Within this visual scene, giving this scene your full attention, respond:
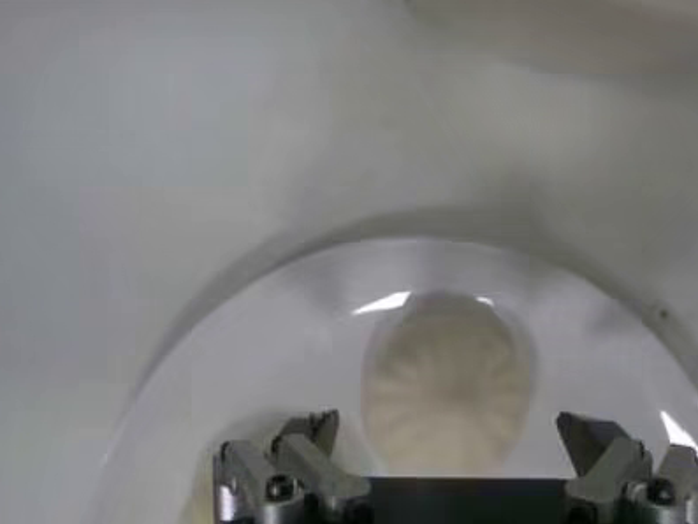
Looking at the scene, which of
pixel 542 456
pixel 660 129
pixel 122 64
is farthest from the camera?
pixel 122 64

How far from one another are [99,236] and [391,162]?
0.16 metres

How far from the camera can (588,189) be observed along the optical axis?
30.5 centimetres

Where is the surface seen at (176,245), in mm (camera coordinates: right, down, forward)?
(-90, -8, 320)

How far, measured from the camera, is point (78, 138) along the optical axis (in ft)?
1.10

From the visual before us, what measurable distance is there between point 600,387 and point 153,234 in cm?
24.6

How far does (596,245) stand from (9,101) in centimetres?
33.0

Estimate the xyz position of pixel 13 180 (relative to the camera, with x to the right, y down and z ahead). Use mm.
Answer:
(-178, -43, 334)

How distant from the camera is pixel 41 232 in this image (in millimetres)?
327

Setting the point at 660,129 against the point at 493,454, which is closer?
the point at 493,454

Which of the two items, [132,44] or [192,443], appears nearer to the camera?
[192,443]

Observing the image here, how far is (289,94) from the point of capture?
32.9 centimetres

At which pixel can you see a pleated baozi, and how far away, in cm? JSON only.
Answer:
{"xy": [447, 382], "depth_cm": 28.3}

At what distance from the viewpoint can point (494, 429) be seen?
0.28 meters

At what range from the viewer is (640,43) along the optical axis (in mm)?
316

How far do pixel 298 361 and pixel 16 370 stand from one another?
0.15 metres

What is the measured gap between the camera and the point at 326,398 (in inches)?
11.42

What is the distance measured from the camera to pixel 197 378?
28.2cm
